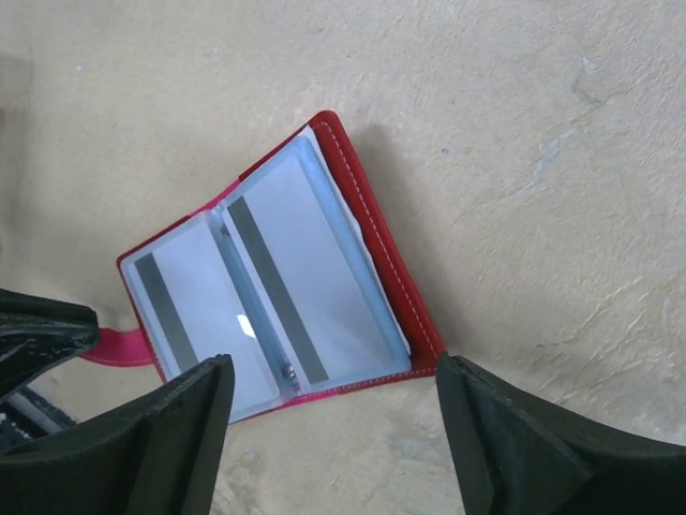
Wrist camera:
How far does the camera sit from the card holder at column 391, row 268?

Estimated at 17.2 cm.

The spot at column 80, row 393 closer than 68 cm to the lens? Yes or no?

Yes

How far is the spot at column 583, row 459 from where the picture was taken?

6.0 cm from the camera.

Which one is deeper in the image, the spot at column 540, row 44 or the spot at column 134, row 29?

The spot at column 134, row 29 is the farther one.

